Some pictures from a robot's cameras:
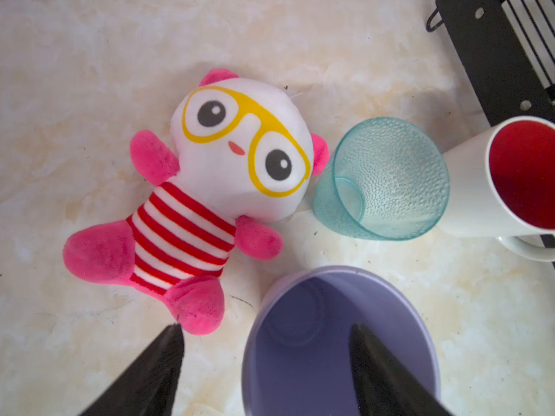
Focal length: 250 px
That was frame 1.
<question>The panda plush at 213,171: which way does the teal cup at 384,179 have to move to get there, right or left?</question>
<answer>left</answer>
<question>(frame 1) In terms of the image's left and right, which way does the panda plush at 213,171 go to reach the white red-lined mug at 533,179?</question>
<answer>right</answer>
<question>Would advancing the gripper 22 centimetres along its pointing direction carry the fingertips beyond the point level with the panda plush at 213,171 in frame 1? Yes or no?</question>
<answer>Yes.</answer>
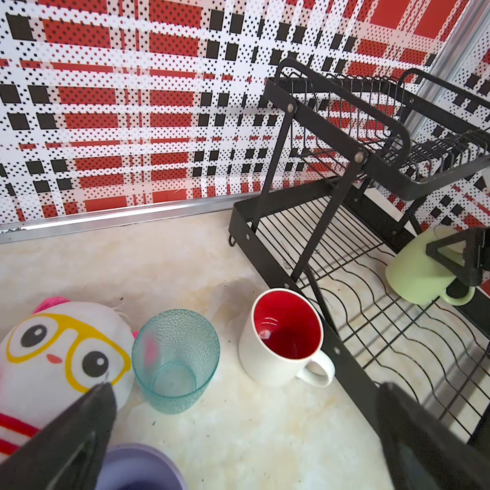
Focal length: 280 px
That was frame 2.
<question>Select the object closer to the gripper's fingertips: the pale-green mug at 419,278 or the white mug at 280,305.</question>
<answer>white mug</answer>
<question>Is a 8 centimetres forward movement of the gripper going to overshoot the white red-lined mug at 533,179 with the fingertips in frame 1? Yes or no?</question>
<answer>No.</answer>
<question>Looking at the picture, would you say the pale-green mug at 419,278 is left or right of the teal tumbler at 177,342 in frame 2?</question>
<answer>right</answer>
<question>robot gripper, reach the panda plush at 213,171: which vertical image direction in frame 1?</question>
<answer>up</answer>
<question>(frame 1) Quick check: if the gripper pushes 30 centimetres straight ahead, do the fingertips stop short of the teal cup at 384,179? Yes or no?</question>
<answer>No.</answer>
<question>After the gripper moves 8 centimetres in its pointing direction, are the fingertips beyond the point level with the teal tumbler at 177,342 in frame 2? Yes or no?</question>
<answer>No.</answer>
